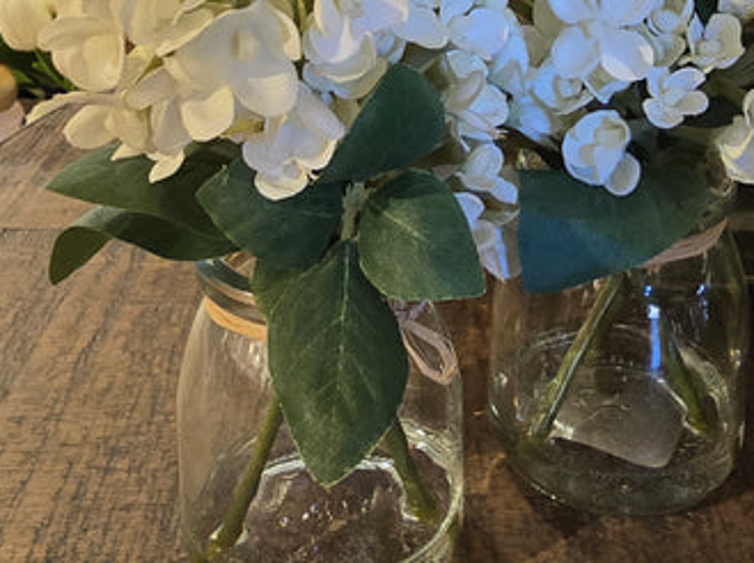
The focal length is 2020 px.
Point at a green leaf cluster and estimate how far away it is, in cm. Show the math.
Location: (308, 255)
Edges: (69, 168), (482, 291)
Span in the image = √((482 − 69)² + (291 − 168)²) = 431 px
Physical span ≈ 12.7 cm
Depth = focal length × physical span ÷ span in the image = 2020 × 12.7 ÷ 431 = 59.5 cm
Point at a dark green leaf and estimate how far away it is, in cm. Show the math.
Location: (333, 360)
Edges: (317, 264), (351, 470)
Span in the image = √((351 − 317)² + (470 − 264)²) = 209 px
Physical span ≈ 6.1 cm
Depth = focal length × physical span ÷ span in the image = 2020 × 6.1 ÷ 209 = 59.0 cm
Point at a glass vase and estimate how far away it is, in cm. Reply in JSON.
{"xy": [283, 504], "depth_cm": 70.0}
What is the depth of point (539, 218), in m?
0.638
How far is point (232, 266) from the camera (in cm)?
65.6
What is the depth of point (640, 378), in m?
0.754
